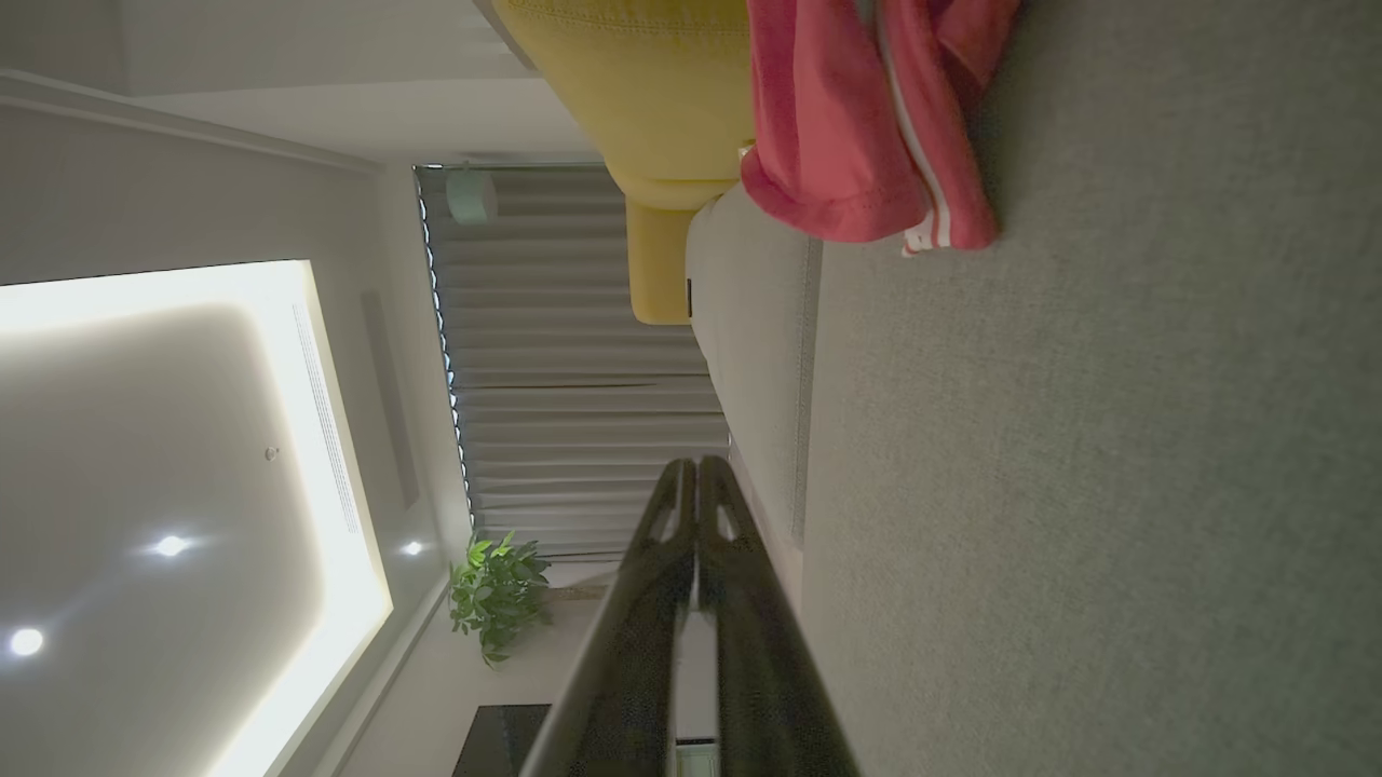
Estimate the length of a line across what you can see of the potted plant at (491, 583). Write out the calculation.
Real span ≈ 64.8 cm
Edge pixels: (467, 553), (527, 626)
Span in pixels = √((527 - 467)² + (626 - 553)²) = 94 px
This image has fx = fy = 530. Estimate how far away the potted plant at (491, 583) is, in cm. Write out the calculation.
Depth = focal length × real span / span in pixels = 530 × 64.8 / 94 = 365.4 cm
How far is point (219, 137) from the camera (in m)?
2.08
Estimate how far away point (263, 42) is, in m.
1.54
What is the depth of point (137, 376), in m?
1.82
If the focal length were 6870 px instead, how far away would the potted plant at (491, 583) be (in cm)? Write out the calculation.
Depth = focal length × real span / span in pixels = 6870 × 64.8 / 94 = 4735.9 cm
